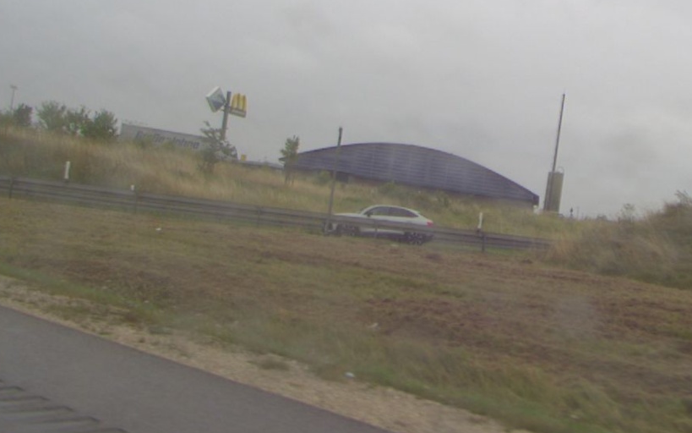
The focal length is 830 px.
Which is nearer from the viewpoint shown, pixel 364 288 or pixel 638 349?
pixel 638 349

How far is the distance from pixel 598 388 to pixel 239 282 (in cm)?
663

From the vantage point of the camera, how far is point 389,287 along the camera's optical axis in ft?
48.1

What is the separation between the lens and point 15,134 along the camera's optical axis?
47.9 m

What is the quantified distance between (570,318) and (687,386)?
4464 mm

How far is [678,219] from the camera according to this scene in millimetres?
25564

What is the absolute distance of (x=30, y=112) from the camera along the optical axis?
58428 mm

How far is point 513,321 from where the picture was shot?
443 inches

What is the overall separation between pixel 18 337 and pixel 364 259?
43.6 feet

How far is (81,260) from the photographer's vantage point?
15.3m

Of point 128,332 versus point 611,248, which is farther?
point 611,248

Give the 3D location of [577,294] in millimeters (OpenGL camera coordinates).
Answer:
(4826, -1567, -16865)

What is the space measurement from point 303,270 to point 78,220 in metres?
9.84

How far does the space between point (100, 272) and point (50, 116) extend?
51.8 meters

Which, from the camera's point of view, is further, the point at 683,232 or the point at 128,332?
the point at 683,232

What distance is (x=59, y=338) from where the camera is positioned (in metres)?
7.58

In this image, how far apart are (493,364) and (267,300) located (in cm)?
427

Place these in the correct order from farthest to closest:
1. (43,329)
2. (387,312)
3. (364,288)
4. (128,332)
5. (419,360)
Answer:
(364,288) > (387,312) > (419,360) > (128,332) > (43,329)

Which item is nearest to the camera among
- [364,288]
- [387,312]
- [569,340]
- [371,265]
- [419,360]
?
[419,360]

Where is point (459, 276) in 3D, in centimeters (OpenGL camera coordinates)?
(249, -125, -1795)

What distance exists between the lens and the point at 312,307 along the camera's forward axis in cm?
1217

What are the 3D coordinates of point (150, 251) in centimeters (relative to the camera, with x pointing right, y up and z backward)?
(-354, -62, -1626)

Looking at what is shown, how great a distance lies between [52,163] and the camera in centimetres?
4477
